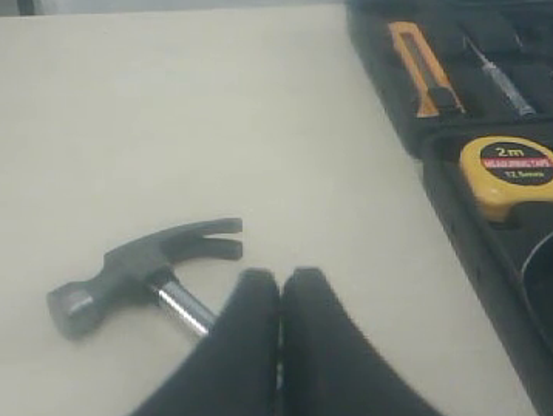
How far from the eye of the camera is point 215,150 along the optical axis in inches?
18.98

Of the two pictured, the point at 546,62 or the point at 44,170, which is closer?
the point at 44,170

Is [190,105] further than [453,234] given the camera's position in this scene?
Yes

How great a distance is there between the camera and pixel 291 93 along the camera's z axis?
0.54 m

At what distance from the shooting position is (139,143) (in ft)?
1.59

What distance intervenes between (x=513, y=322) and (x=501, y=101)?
0.19 m

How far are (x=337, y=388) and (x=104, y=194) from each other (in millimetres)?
379

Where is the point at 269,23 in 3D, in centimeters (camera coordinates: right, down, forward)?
(-0.6, -15.4, 62.5)

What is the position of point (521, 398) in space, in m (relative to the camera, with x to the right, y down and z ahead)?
(0.109, 0.084, 0.348)

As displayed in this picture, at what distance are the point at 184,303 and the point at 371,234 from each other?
11.6cm

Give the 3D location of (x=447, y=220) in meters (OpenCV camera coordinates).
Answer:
(0.094, 0.007, 0.420)

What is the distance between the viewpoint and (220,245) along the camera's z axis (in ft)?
1.34

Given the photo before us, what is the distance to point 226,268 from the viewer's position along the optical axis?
0.40 m

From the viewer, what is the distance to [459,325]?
1.241 ft

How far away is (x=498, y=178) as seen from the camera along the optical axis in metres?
0.40

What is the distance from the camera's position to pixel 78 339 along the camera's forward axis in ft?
1.20

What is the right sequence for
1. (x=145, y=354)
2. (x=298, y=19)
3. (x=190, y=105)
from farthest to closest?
1. (x=298, y=19)
2. (x=190, y=105)
3. (x=145, y=354)

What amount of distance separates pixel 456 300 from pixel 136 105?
0.841 ft

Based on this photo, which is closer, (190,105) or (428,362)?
(428,362)

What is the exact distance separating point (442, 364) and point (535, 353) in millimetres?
44

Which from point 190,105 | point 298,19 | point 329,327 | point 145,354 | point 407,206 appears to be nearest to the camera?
point 329,327

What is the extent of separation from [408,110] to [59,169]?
8.65 inches

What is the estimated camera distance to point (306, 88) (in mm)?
544
